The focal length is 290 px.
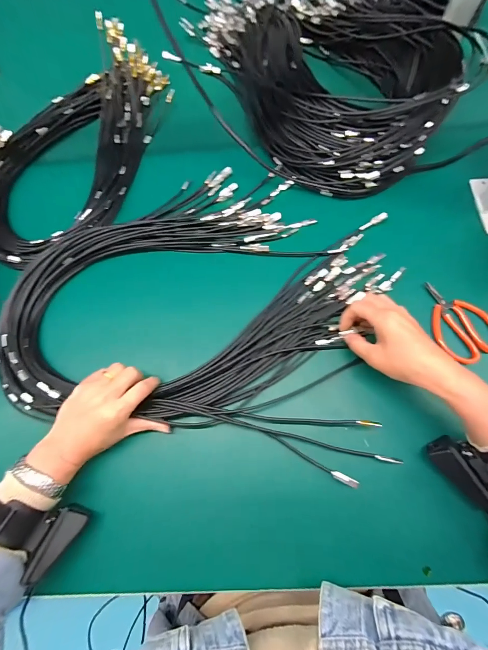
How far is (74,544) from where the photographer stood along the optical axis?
317 mm

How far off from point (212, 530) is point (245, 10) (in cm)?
91.5

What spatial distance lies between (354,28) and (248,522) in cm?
81.9

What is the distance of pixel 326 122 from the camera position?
42.8cm

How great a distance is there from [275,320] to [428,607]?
41.0 cm

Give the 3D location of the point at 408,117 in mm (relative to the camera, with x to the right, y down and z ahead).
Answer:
(216, -272, 398)

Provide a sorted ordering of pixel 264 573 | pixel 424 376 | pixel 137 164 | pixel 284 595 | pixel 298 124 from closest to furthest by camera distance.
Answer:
pixel 424 376, pixel 284 595, pixel 264 573, pixel 298 124, pixel 137 164

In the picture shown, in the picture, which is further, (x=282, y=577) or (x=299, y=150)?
(x=299, y=150)

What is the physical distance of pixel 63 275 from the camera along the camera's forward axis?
1.420 ft

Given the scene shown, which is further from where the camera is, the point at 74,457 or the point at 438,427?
the point at 438,427

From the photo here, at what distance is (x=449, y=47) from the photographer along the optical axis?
17.33 inches

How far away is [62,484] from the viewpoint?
305mm

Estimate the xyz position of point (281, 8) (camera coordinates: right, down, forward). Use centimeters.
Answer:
(7.2, -62.3, 59.7)

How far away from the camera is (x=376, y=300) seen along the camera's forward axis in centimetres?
36.0

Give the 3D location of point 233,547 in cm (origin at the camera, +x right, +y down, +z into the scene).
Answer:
(-1.4, 29.0, 37.5)

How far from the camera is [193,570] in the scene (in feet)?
1.17

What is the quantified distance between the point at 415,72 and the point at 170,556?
2.572ft

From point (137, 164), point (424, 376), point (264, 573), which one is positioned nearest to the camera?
point (424, 376)

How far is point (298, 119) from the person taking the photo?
44.7 cm

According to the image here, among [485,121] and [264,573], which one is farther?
[485,121]

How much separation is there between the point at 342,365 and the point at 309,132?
345 mm

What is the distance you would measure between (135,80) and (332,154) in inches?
15.95

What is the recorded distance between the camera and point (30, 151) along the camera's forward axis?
20.89 inches
